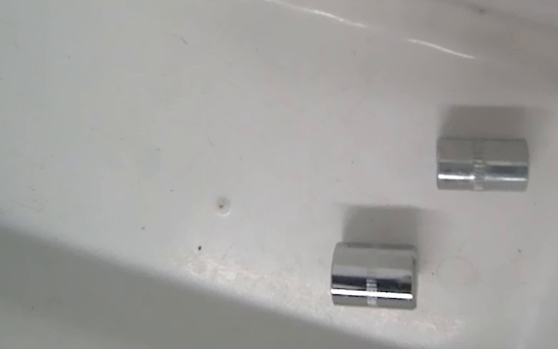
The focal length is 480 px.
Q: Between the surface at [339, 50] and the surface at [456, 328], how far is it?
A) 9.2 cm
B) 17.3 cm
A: A) 9.2 cm
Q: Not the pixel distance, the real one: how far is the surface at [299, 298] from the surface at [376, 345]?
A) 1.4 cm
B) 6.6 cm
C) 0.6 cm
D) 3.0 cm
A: D) 3.0 cm
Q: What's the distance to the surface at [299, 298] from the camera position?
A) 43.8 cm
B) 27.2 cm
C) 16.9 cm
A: C) 16.9 cm
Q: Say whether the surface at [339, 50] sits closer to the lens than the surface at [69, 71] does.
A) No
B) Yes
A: B) Yes
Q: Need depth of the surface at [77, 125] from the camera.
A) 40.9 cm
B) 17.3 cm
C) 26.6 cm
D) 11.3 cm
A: B) 17.3 cm
